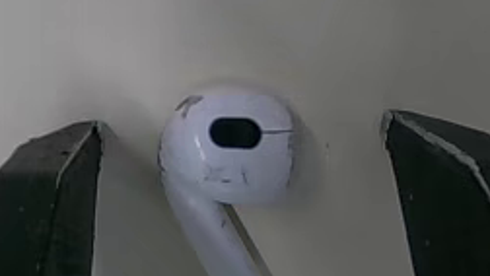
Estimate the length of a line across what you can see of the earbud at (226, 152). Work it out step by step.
Actual span ~ 2.4 cm
Edges: (201, 260), (242, 89)
Span in pixels = sqrt((242 - 201)**2 + (260 - 89)**2) = 176 px
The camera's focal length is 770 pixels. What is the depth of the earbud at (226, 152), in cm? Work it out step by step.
Depth = focal length * actual span / span in pixels = 770 * 2.4 / 176 = 10.5 cm
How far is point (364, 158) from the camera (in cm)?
10.4
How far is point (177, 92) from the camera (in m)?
0.104
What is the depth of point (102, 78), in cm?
10.5
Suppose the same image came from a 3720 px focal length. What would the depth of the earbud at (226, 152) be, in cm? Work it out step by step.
Depth = focal length * actual span / span in pixels = 3720 * 2.4 / 176 = 50.7 cm
